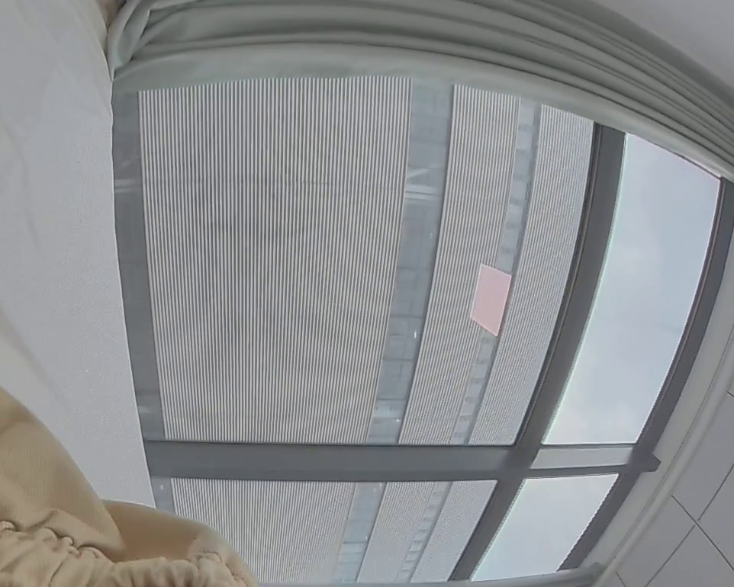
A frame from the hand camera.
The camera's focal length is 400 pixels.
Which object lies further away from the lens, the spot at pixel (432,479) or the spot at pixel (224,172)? spot at pixel (432,479)
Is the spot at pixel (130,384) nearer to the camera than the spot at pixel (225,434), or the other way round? spot at pixel (130,384)
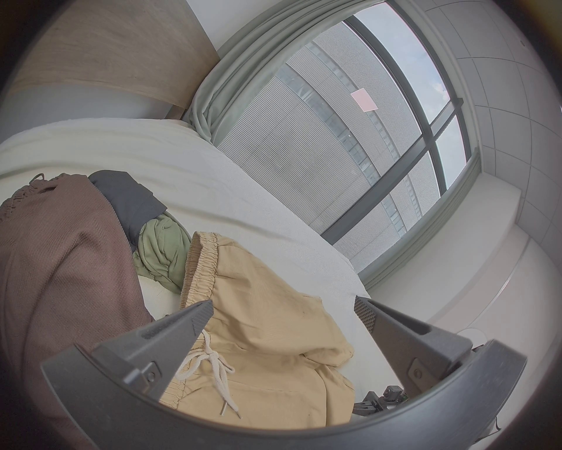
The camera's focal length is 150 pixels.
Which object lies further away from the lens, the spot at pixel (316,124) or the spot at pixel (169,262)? spot at pixel (316,124)
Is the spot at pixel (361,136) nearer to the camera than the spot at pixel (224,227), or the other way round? spot at pixel (224,227)
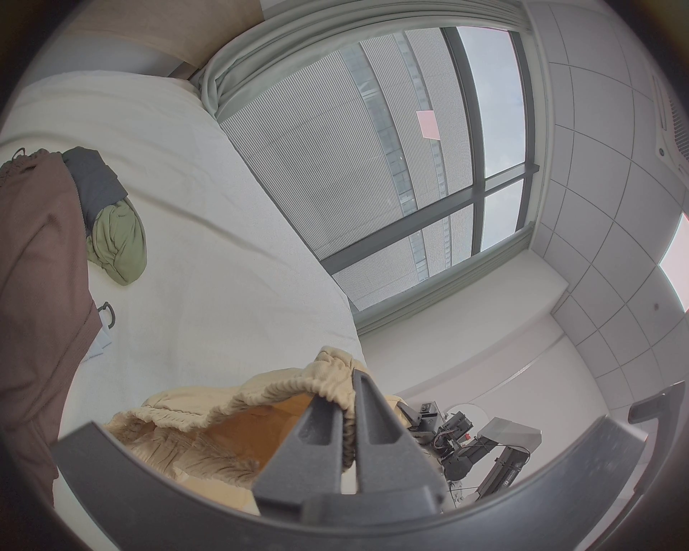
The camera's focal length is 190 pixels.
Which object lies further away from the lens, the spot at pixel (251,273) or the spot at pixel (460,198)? spot at pixel (460,198)
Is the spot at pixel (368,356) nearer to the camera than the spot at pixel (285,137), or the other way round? spot at pixel (285,137)
